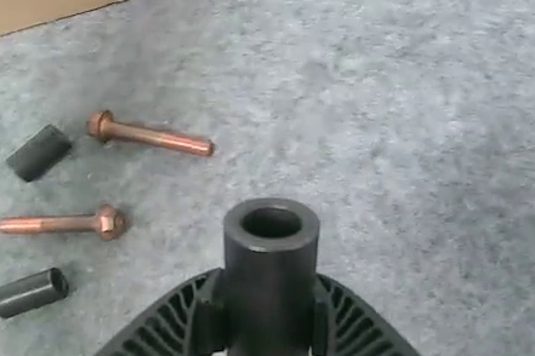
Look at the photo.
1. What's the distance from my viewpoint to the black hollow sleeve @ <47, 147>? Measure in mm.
In camera coordinates, the black hollow sleeve @ <47, 147> has a depth of 317 millimeters.
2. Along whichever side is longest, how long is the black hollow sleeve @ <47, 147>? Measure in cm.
The object referred to as the black hollow sleeve @ <47, 147> is roughly 3.4 centimeters long.
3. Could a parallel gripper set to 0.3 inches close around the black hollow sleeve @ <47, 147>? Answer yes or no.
no
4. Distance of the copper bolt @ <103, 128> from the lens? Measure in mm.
The copper bolt @ <103, 128> has a depth from the camera of 320 millimeters.
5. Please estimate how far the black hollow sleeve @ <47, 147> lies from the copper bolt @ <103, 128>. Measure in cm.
The Euclidean distance from the black hollow sleeve @ <47, 147> to the copper bolt @ <103, 128> measures 3.3 centimeters.
